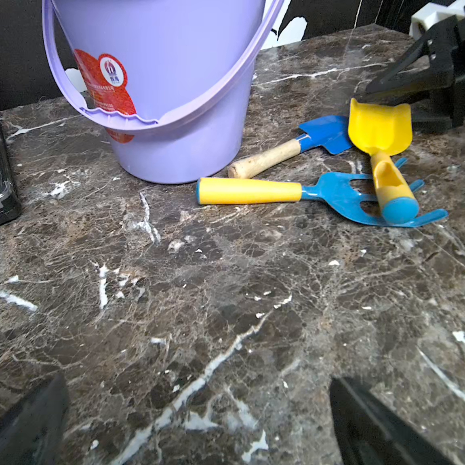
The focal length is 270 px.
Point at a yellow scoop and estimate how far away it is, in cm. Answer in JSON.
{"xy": [379, 125], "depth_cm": 32.0}
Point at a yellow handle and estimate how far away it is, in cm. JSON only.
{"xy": [218, 190], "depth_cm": 26.5}
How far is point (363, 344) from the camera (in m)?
0.19
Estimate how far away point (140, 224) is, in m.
0.27
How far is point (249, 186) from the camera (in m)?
0.26
